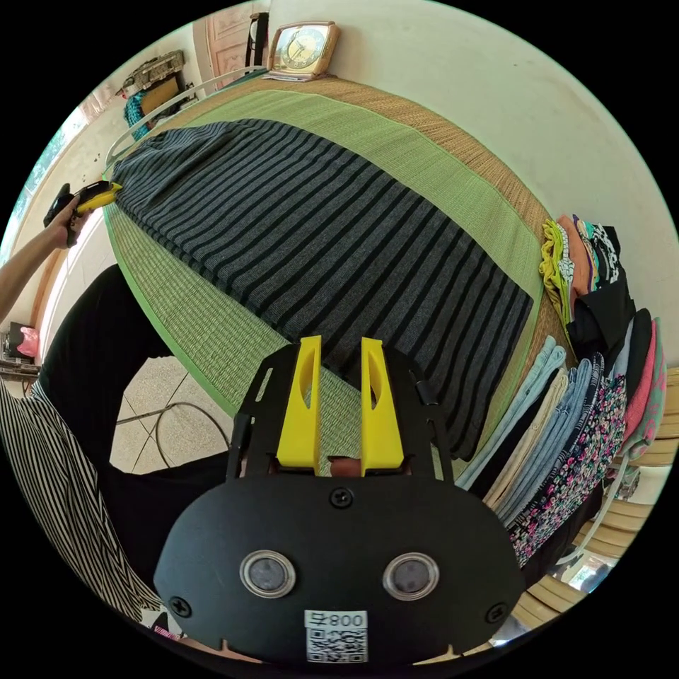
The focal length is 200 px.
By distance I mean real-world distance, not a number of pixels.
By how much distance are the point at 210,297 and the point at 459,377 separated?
0.298 metres

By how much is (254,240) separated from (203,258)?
65 mm

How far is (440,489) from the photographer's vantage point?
4.4cm

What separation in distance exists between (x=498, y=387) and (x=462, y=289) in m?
0.151

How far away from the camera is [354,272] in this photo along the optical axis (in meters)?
0.201

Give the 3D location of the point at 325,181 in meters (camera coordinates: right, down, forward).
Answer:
(-0.023, -0.222, 0.215)

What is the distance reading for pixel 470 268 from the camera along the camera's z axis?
0.226m

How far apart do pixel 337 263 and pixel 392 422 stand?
17.4 centimetres

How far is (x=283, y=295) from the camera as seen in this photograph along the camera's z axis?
190 millimetres

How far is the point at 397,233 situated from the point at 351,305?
4.52 inches

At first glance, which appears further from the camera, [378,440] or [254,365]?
[254,365]

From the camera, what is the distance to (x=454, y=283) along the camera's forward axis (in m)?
0.218

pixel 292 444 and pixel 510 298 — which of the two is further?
pixel 510 298

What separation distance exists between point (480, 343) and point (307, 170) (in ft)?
1.093

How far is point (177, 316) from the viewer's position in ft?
0.589

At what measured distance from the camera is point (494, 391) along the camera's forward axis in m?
0.220

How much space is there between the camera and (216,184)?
0.200 m

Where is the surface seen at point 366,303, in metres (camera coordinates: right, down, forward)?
(0.025, -0.042, 0.199)

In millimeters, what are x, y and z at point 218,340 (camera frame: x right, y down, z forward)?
(-130, -4, 184)

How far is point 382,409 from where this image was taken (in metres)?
0.076
